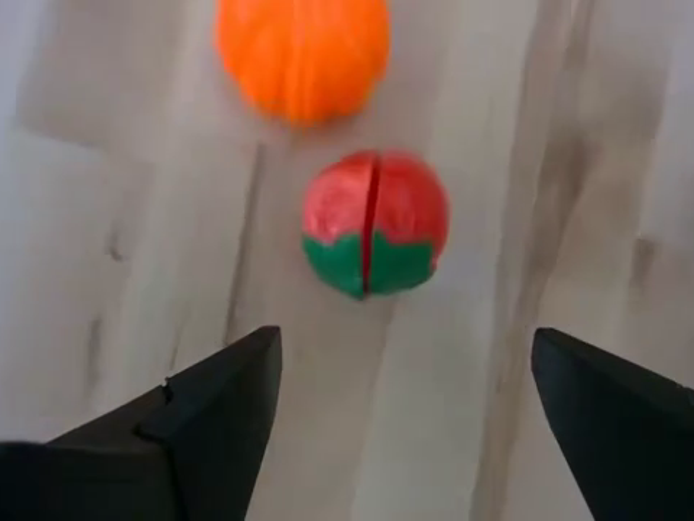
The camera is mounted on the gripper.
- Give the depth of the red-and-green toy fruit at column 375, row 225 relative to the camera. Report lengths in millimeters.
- about 123 mm
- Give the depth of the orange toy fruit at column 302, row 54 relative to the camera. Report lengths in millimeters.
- about 127 mm
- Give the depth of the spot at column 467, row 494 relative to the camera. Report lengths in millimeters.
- about 168 mm
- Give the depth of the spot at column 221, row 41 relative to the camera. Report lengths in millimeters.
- about 133 mm
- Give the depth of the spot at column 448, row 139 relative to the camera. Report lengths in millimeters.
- about 167 mm
